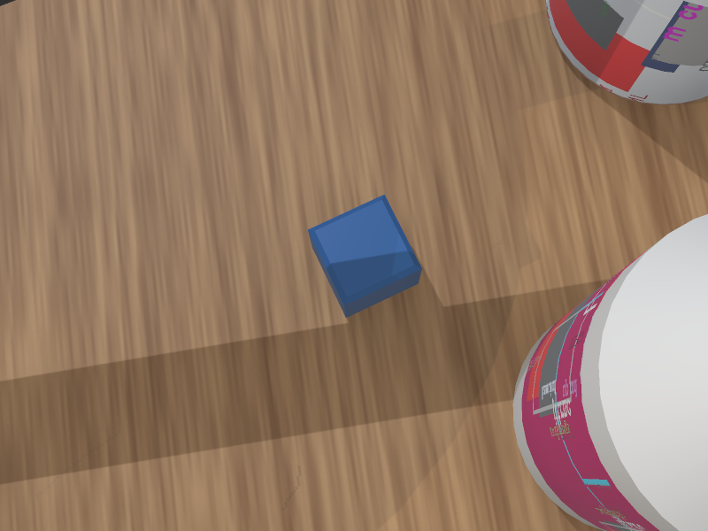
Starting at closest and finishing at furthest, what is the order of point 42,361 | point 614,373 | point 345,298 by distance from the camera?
1. point 614,373
2. point 345,298
3. point 42,361

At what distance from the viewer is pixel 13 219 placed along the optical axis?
0.264 meters

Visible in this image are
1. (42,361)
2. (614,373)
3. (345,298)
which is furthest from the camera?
(42,361)

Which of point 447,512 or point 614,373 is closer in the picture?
point 614,373

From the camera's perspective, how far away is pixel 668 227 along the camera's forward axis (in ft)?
0.855

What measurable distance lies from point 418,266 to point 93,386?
0.097m

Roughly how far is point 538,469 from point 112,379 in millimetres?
118

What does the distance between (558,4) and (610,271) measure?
0.077 m

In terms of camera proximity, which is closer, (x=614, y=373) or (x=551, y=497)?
(x=614, y=373)

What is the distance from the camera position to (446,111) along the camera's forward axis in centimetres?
27.0

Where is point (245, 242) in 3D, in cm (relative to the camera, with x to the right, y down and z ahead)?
(-3.1, -0.7, 26.2)

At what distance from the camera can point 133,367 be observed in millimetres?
254

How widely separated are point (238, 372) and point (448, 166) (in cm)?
8.5

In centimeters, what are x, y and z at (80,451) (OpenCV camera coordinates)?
(-7.5, 5.1, 24.9)

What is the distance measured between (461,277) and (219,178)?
3.00 inches

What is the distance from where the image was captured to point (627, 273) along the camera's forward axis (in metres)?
0.161

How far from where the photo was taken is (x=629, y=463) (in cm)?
15.2

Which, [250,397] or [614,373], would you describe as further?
[250,397]

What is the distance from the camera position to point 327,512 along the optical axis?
0.245 metres

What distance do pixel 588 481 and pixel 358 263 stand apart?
0.083 meters

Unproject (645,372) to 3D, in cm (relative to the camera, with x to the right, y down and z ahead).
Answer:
(4.8, 1.7, 14.9)

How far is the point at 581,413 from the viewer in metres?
0.170

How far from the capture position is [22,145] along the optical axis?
26.9cm
